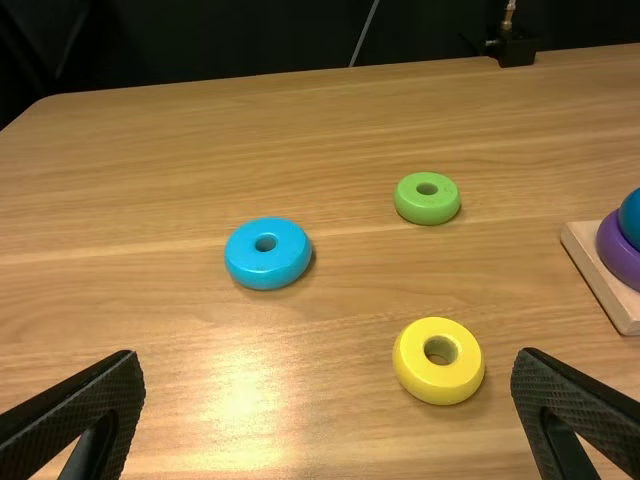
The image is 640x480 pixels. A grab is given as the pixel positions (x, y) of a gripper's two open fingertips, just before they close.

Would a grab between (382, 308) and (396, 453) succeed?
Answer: No

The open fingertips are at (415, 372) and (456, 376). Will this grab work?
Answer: No

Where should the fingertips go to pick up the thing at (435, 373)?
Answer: [[376, 348], [501, 390]]

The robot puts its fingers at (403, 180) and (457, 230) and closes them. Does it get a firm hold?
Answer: Yes

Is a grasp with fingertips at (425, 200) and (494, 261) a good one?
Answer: No

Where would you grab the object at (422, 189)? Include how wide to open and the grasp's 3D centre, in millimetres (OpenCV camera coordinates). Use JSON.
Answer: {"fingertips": [[380, 199], [472, 209]], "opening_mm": 74, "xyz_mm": [84, -28, 322]}

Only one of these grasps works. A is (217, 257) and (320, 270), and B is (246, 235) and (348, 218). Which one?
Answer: A

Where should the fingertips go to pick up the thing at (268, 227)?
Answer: [[213, 272], [323, 246]]

